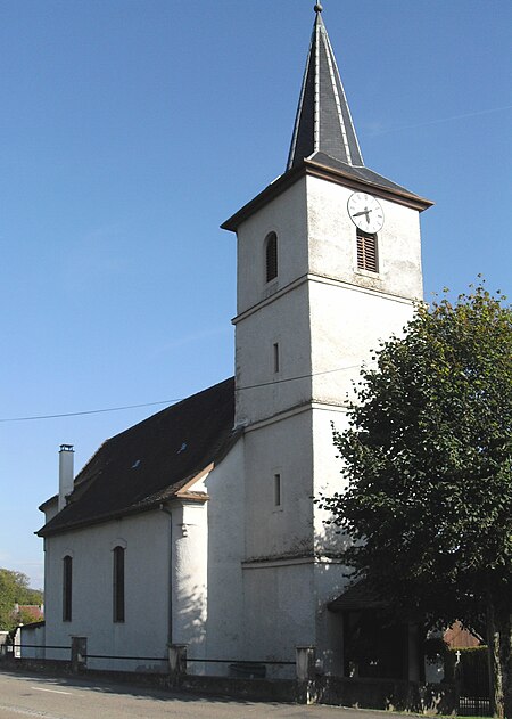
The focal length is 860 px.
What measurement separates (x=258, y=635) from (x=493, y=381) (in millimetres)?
10452

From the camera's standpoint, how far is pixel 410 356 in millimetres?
17359

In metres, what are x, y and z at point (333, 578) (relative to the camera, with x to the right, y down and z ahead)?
(1.89, 5.30, 20.88)

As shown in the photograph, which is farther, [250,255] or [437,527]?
[250,255]

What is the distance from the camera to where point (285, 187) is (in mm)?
24719

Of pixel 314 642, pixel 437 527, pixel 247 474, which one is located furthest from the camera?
pixel 247 474

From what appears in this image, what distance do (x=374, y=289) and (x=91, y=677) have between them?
1341 cm

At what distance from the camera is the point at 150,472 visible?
2892 cm

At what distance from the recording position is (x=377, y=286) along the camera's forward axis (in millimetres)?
24219

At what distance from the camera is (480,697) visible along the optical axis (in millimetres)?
21953

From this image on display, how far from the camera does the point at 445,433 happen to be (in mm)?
15953

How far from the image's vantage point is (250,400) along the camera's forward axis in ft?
81.9

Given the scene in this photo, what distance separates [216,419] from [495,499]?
13.6 metres

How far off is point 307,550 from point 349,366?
5.02 meters

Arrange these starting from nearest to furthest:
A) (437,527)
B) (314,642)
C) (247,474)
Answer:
(437,527) → (314,642) → (247,474)

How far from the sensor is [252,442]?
80.3 ft

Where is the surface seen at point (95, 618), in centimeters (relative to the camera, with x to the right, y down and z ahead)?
(-543, 871, 2902)

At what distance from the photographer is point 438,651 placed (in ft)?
66.3

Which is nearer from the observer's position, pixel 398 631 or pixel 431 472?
pixel 431 472

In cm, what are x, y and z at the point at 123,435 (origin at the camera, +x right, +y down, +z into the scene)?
(-588, 338, 3816)

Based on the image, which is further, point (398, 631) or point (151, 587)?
point (151, 587)

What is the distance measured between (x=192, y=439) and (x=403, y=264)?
8814 mm

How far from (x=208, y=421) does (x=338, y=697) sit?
12.4 m
